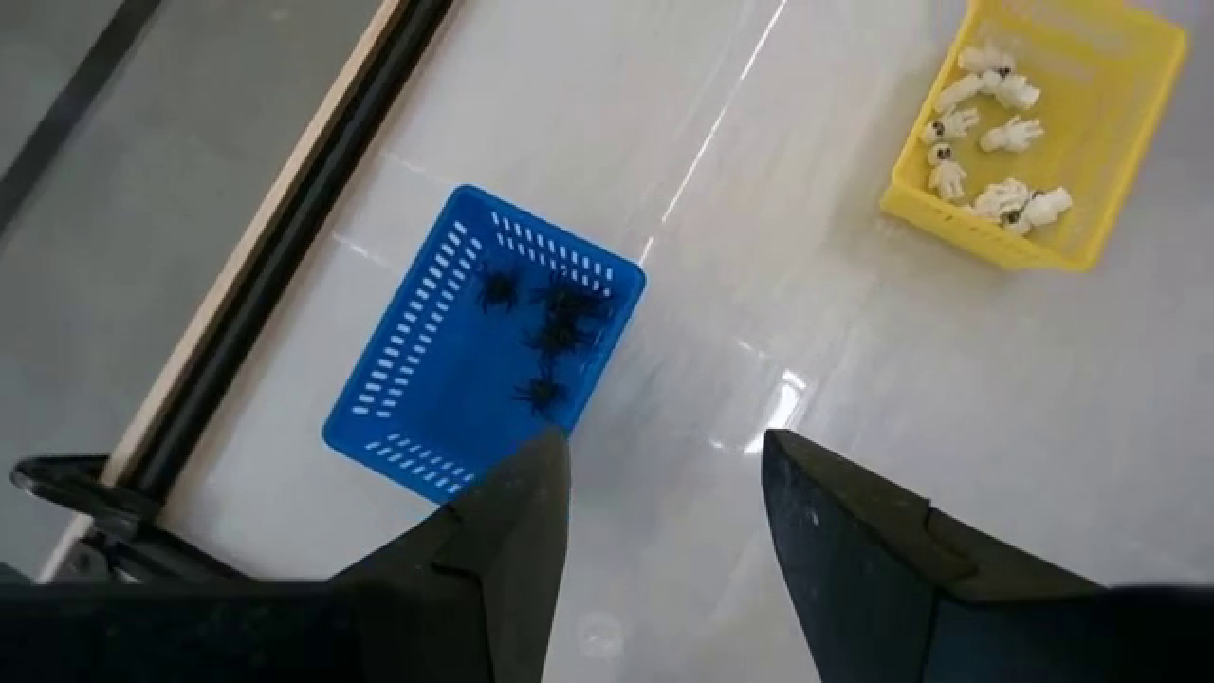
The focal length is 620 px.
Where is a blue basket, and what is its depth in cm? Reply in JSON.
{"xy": [427, 420], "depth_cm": 36.2}
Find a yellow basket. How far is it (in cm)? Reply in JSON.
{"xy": [1097, 50], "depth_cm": 35.6}
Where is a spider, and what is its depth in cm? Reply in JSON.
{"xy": [541, 391], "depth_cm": 36.1}
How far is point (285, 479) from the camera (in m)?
0.36
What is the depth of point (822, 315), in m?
0.37
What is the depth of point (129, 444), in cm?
35.9
